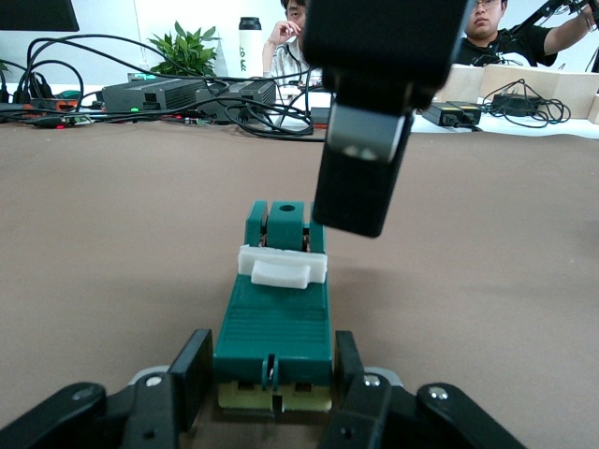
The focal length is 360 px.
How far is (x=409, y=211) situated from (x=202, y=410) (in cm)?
23.5

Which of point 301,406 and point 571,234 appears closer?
point 301,406

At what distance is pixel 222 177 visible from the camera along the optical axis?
0.390 meters

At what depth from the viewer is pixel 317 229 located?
0.613ft

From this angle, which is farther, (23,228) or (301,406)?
(23,228)

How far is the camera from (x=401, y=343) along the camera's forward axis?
175mm

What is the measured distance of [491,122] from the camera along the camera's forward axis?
717 mm

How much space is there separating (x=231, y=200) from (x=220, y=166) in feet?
0.342

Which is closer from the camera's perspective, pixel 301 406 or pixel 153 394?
pixel 153 394

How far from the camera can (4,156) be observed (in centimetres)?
44.5

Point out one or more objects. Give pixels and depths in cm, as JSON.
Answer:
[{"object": "white lever", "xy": [283, 266], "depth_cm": 15.4}]

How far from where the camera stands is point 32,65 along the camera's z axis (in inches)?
26.67

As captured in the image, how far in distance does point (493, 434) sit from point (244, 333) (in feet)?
0.281

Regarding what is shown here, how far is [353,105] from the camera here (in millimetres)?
121

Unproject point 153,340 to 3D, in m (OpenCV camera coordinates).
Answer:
(-0.072, 0.054, 0.175)

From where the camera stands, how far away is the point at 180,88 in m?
0.682

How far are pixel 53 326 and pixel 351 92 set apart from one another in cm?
18.2

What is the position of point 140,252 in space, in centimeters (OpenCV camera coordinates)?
(-11.1, 1.6, 24.9)
